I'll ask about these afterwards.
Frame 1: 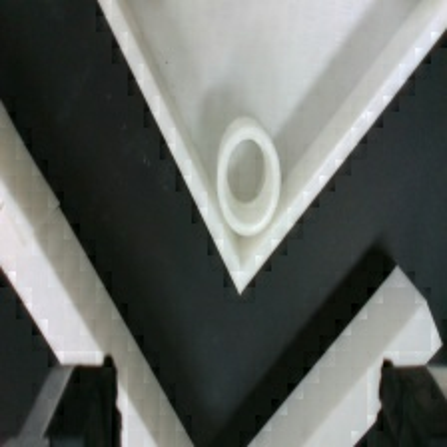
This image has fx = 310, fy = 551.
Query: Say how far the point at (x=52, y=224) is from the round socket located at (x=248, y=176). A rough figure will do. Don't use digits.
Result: Eleven centimetres
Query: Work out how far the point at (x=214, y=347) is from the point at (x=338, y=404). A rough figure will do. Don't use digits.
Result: Eight centimetres
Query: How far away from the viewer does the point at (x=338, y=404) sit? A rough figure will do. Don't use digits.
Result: Eighteen centimetres
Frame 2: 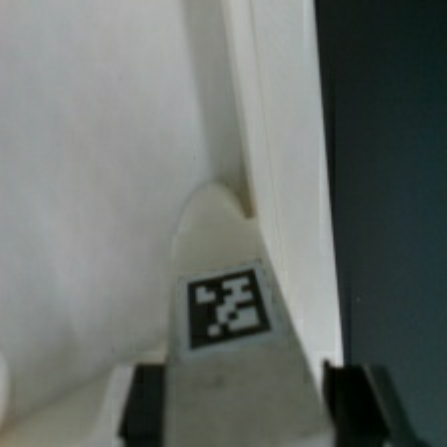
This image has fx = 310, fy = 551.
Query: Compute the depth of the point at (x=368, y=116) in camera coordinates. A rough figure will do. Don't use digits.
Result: Fifteen centimetres
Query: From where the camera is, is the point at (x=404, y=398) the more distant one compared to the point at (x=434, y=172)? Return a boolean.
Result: True
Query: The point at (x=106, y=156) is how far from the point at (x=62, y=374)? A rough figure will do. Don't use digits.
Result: Six centimetres
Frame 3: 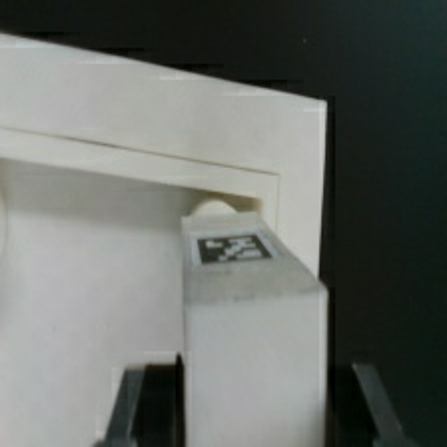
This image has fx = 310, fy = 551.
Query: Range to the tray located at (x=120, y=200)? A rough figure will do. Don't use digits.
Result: Fifteen centimetres
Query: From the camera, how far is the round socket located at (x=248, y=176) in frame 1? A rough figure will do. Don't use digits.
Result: Seventeen centimetres
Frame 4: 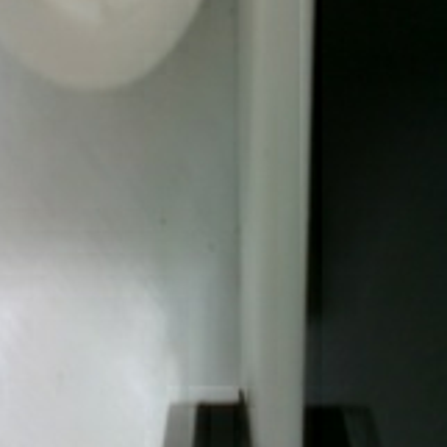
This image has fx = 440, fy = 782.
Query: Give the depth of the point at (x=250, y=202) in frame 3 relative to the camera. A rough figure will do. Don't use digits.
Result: Fourteen centimetres
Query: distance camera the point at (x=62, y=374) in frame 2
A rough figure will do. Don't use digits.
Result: Fifteen centimetres
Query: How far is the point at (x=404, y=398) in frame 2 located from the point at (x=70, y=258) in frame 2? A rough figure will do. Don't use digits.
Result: Eighteen centimetres
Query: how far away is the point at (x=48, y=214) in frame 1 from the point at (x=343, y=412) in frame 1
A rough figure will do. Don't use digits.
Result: Eighteen centimetres
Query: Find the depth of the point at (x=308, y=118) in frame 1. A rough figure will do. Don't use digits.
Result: Eighteen centimetres
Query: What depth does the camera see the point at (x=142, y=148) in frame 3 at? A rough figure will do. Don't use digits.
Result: Thirteen centimetres
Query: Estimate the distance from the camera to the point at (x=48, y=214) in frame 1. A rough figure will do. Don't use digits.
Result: Seventeen centimetres
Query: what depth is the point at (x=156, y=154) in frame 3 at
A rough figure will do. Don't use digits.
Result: Thirteen centimetres
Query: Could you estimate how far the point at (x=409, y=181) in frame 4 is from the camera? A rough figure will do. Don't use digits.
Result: Thirteen centimetres
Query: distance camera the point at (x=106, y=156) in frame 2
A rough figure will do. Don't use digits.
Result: Thirteen centimetres
